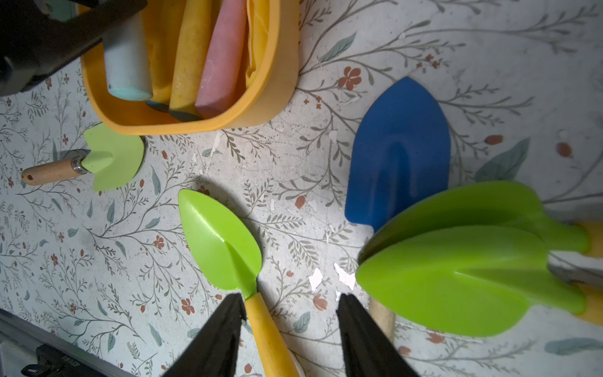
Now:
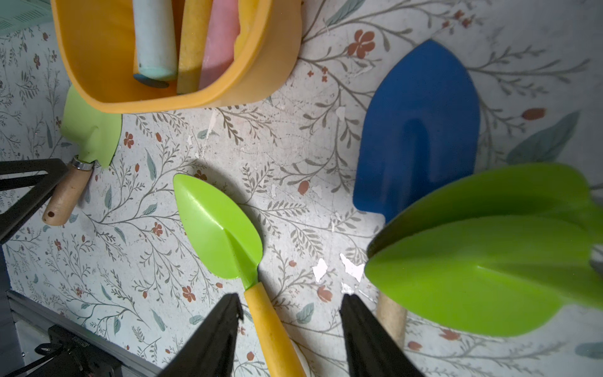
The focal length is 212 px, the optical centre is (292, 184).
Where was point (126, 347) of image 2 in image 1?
[120, 365]
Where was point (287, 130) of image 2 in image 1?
[286, 150]
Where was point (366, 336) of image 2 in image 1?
on the gripper
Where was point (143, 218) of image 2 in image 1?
[145, 231]
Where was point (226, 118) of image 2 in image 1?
[229, 138]
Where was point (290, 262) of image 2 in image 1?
[288, 272]
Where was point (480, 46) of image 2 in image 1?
[448, 83]
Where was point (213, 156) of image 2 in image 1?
[216, 173]
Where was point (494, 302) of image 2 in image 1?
[471, 304]
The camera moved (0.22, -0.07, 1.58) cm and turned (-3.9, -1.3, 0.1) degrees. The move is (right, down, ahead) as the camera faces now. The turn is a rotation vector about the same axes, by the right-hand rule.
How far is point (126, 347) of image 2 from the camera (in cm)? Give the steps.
In image 1: (120, 365)
Lens distortion: small, but non-square pixels can throw off triangulation
Depth ≈ 30.1 cm
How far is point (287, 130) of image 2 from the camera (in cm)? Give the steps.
In image 1: (286, 150)
Lens distortion: small
Corrected for the turn = (286, 150) rotated by (3.9, 1.3, -0.1) degrees = (291, 135)
Disparity in y = 135 − 130 = 5 px, too small to triangulate
Depth ≈ 16.2 cm
